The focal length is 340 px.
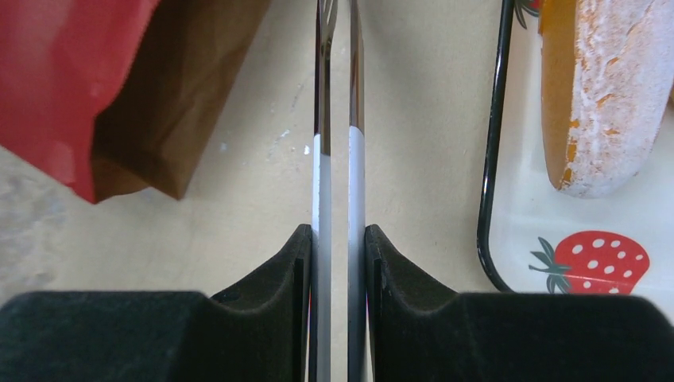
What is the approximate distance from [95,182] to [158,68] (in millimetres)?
119

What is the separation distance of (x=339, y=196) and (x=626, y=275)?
7.39 inches

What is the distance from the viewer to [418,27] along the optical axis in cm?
23.3

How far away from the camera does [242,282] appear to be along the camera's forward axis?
0.086 meters

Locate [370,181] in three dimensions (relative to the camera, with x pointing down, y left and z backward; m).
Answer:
(-0.010, -0.020, -0.247)

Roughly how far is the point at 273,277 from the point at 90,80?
18.9 cm

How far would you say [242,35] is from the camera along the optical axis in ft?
0.862

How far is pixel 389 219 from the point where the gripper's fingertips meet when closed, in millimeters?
101

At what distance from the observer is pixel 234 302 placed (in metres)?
0.070

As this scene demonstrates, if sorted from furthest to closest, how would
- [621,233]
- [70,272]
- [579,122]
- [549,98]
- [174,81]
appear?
1. [70,272]
2. [174,81]
3. [621,233]
4. [549,98]
5. [579,122]

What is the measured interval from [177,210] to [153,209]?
0.025m

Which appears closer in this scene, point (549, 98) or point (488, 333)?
point (488, 333)

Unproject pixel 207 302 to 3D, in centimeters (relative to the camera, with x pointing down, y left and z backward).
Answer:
(1.2, 1.6, -4.0)

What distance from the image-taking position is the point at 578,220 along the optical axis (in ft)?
0.694

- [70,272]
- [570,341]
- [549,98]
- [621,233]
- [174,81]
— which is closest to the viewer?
[570,341]

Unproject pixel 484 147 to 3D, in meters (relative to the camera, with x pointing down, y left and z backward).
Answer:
(-0.032, -0.093, -0.227)

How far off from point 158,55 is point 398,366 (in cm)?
30.3

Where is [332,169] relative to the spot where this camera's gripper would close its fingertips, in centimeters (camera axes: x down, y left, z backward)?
(-3.5, 0.6, -10.1)

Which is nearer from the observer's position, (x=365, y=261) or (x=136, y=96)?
(x=365, y=261)

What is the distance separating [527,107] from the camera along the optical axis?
0.215 meters

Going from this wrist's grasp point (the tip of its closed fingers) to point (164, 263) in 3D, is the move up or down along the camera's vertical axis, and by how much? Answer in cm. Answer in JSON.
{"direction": "down", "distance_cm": 4.2}

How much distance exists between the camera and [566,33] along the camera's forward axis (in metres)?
0.161

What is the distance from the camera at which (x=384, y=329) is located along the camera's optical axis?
82mm

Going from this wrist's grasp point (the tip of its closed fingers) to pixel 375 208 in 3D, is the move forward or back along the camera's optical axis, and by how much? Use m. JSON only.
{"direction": "forward", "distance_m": 0.098}

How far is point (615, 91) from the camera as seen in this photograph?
0.146 m

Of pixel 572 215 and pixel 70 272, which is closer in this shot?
pixel 572 215

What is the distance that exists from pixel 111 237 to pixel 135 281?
0.046 metres
